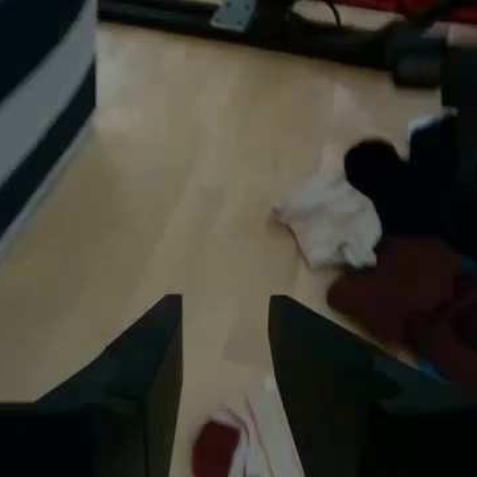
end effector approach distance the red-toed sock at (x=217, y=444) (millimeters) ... 126
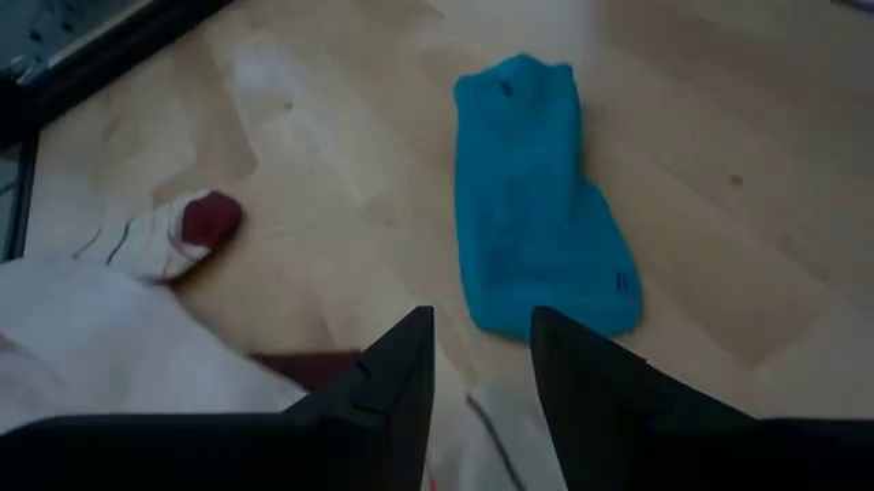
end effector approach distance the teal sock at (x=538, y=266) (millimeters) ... 80
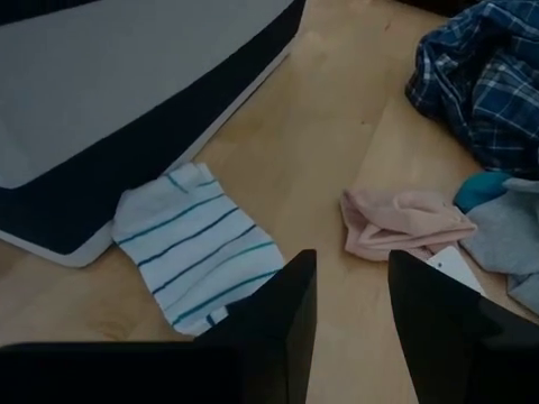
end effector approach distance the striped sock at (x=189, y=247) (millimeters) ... 120
